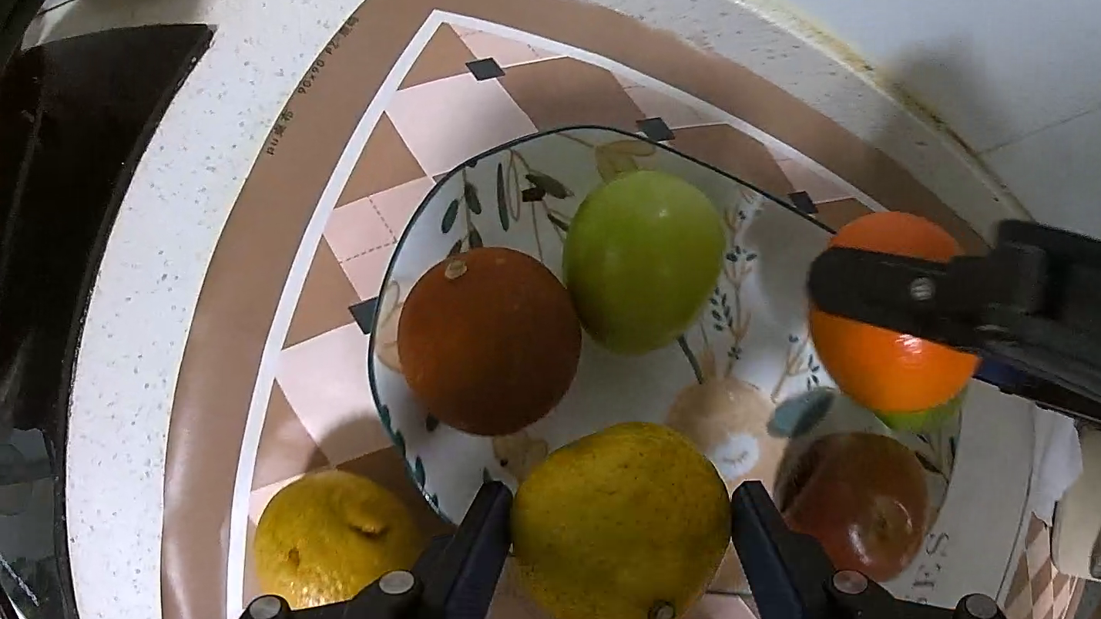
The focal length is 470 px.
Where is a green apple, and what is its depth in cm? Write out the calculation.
Position in the image: (642, 263)
Endpoints: (598, 342), (680, 178)
Span in the image = √((680 - 598)² + (342 - 178)²) = 183 px
Actual span ≈ 5.7 cm
Distance = focal length · actual span / span in the image = 470 · 5.7 / 183 = 14.6 cm
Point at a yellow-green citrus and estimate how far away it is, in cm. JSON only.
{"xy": [621, 529], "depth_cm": 9.6}
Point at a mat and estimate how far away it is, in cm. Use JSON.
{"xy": [232, 321], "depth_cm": 14.5}
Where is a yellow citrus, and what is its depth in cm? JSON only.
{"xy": [324, 540], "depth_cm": 10.7}
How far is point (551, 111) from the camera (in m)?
0.18
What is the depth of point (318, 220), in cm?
15.7
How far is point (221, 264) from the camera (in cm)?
14.3
